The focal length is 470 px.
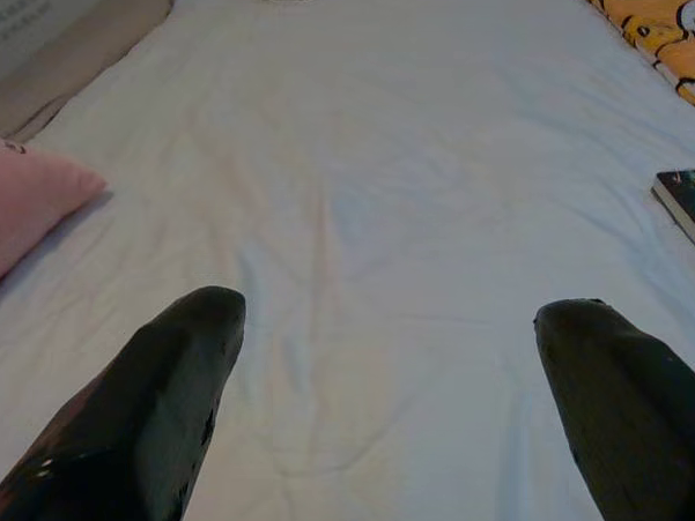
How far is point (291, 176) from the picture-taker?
1.513ft

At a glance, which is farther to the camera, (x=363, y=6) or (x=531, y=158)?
(x=363, y=6)

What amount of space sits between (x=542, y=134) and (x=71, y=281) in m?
0.44

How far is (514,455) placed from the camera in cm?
24.6

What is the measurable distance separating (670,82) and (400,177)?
11.72 inches

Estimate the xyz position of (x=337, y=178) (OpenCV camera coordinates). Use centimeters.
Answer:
(-1.0, -7.7, 44.8)

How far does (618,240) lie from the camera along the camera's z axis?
0.34 meters

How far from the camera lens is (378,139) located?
19.22 inches

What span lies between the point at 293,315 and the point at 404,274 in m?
0.09

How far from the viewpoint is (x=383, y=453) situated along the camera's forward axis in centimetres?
25.8

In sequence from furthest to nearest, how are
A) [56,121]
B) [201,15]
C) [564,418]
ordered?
[201,15] → [56,121] → [564,418]

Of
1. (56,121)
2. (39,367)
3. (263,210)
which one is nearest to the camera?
(39,367)

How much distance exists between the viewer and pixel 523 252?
1.125ft

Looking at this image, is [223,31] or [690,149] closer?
[690,149]

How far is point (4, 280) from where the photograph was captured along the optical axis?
1.358 feet

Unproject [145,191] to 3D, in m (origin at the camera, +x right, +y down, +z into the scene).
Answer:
(-0.207, -0.071, 0.486)

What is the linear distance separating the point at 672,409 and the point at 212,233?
39.1cm

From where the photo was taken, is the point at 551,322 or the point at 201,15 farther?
the point at 201,15

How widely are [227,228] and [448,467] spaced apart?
269mm

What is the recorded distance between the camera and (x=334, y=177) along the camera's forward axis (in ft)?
1.47

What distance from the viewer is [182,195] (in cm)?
46.9

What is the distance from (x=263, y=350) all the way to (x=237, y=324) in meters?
0.22

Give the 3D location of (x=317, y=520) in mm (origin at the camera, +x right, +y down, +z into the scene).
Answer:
(-15, 134, 243)
